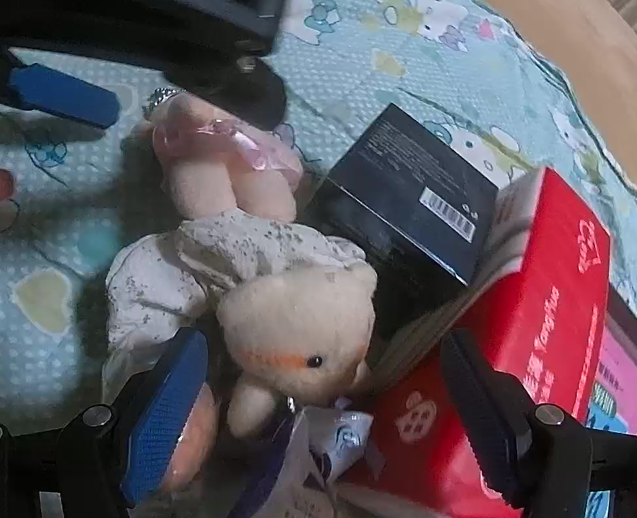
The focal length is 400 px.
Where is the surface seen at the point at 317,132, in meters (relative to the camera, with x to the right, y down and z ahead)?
(-0.001, -0.078, 0.242)

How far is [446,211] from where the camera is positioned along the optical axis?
0.169 meters

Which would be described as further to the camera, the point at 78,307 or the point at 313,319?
the point at 78,307

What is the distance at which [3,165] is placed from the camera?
15.0cm

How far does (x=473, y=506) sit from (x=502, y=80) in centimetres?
39.3

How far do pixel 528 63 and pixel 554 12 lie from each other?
332mm

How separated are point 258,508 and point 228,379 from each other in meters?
0.055

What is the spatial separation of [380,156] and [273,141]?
0.150 ft

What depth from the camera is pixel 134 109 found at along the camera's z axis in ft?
0.632

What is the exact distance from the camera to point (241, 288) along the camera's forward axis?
12.2cm

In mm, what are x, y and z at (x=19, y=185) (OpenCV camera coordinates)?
(-142, -31, 151)

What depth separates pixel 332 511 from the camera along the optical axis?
0.108 m

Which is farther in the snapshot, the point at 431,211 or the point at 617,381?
the point at 617,381

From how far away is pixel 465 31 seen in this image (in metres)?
0.360

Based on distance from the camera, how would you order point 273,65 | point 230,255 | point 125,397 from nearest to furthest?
point 125,397, point 230,255, point 273,65

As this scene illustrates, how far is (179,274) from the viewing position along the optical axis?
13.6 cm

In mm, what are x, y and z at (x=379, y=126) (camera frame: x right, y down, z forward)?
(28, -61, 177)

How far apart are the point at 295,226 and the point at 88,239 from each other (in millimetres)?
97

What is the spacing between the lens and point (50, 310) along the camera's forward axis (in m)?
0.144

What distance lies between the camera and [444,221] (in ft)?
0.545

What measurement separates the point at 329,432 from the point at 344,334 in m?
0.034

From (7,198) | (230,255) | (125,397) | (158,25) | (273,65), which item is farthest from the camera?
(273,65)
